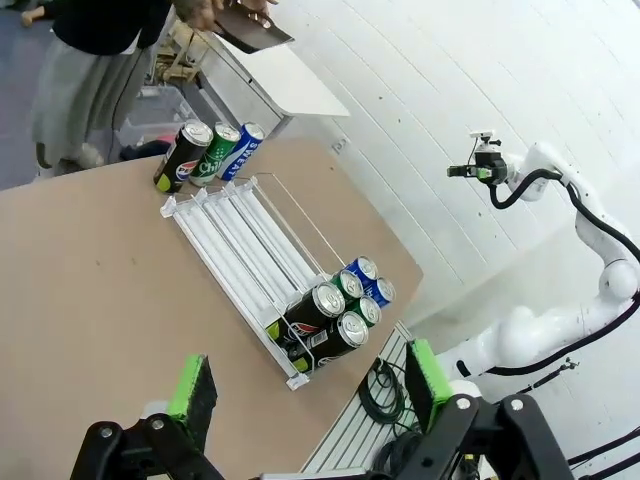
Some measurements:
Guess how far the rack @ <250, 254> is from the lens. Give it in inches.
Roughly 26.3 in from the viewpoint.

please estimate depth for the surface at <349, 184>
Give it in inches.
About 44.6 in.

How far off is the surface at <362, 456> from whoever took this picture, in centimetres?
Roughly 75.2 cm from the viewpoint.

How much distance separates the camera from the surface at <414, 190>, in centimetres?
It's roughly 203.7 cm from the lens.

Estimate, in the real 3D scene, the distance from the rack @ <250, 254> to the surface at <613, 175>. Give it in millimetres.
They're about 1849 mm apart.

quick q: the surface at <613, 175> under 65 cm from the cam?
no

